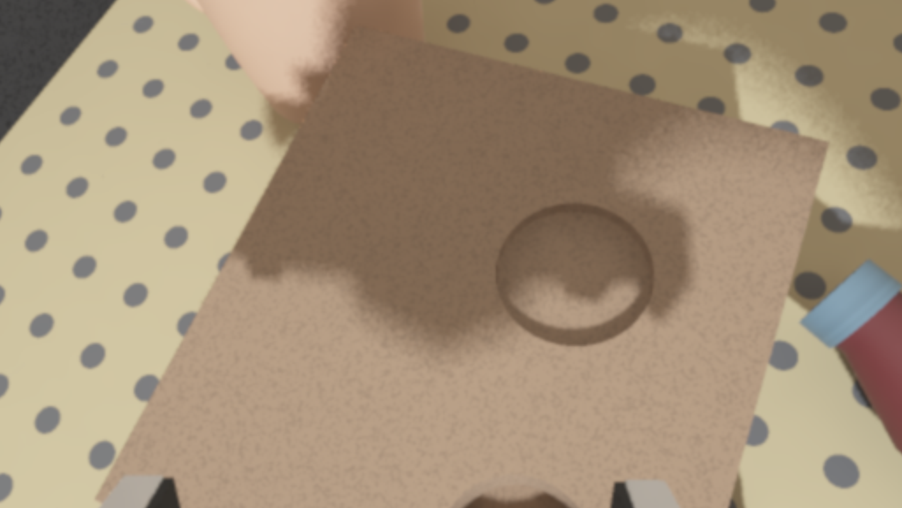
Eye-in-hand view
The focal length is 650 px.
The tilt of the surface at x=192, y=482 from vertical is 90°.
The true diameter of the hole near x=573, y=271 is 4.7 cm.
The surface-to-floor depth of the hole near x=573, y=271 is 0.6 cm.
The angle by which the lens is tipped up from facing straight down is 26°.
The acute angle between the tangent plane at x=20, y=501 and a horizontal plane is 0°.
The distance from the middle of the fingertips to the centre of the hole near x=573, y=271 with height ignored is 8.1 cm.
